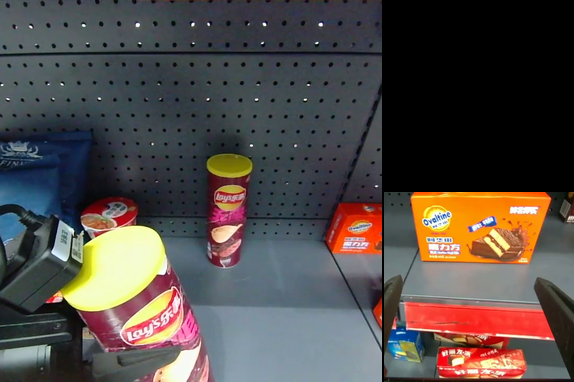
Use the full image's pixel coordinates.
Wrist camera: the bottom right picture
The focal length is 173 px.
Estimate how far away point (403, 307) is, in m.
0.221
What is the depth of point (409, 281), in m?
0.237
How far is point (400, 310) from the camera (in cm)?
22.2
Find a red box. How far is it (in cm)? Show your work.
Pixel: (479, 361)
Opposite edges: (436, 362), (526, 363)
Span in the image = √((526 − 436)² + (363 − 362)²) = 90 px
Real span ≈ 22.7 cm
Distance = focal length × real span ÷ span in the image = 173 × 22.7 ÷ 90 = 43.6 cm
